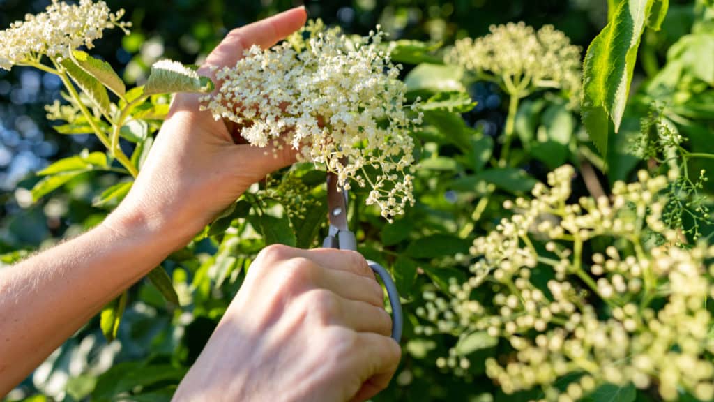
From the camera, how far is the scissors at (x=351, y=243)? -> 68.6cm
